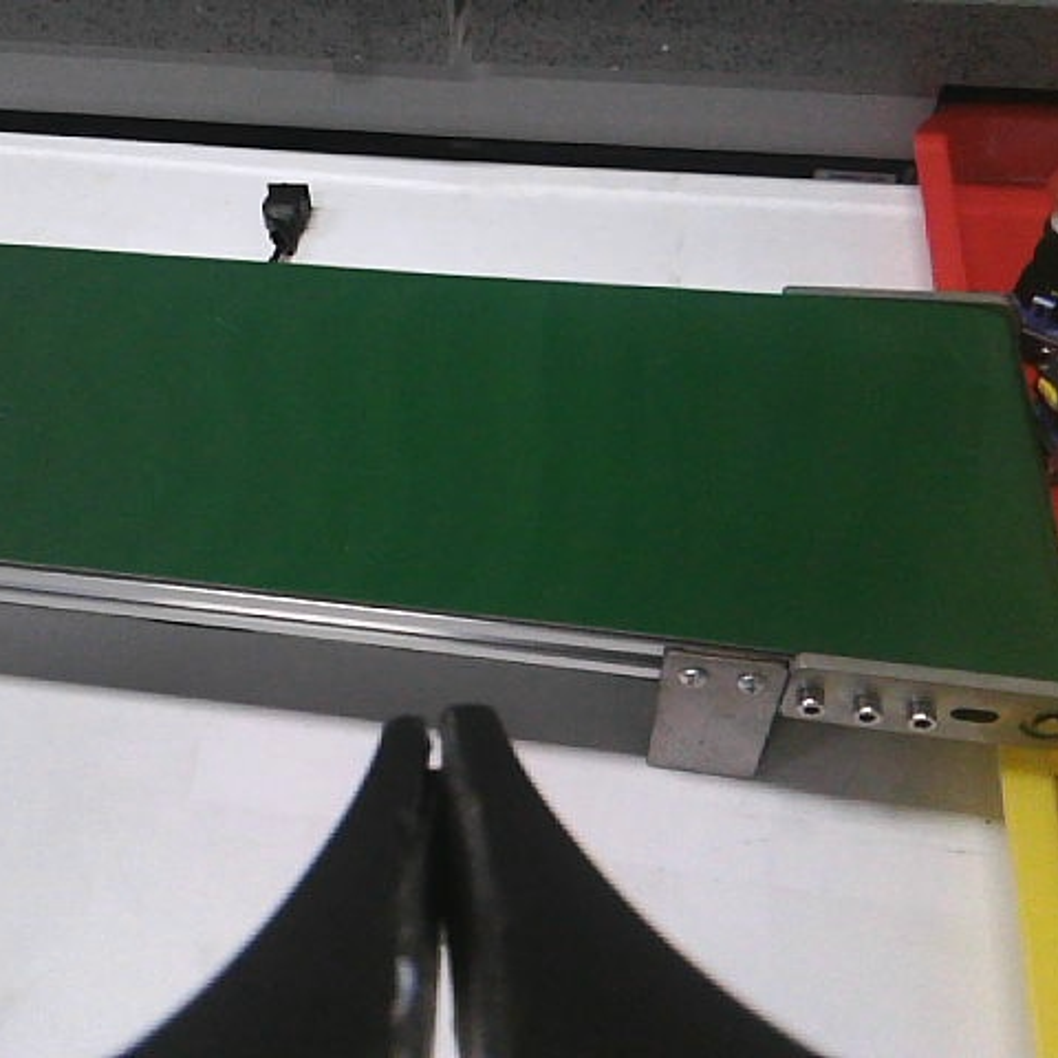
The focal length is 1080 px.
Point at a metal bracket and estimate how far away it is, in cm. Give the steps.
Pixel: (717, 706)
Edges: (657, 704), (773, 722)
Size in pixels = sqrt((773 - 657)^2 + (722 - 704)^2) = 117 px
Physical size: about 3.3 cm
Distance from the camera = focal length * physical size / size in pixels = 1080 * 3.3 / 117 = 30.5 cm
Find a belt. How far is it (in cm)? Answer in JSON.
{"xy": [395, 444], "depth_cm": 35.1}
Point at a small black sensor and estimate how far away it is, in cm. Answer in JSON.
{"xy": [285, 214], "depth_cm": 53.2}
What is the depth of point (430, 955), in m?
0.08
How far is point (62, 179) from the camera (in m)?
0.58
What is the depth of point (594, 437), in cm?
34.7
